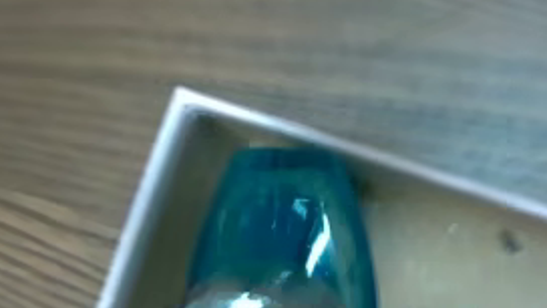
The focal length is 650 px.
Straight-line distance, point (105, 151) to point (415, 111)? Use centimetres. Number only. 12.5
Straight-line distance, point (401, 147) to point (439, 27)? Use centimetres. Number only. 4.8
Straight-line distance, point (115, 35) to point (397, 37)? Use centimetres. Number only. 11.4
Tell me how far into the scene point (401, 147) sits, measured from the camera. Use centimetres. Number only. 25.4
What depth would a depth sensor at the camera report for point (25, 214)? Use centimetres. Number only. 26.8
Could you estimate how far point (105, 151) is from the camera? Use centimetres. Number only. 26.6
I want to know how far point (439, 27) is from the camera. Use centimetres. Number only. 25.5
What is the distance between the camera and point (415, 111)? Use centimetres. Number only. 25.3
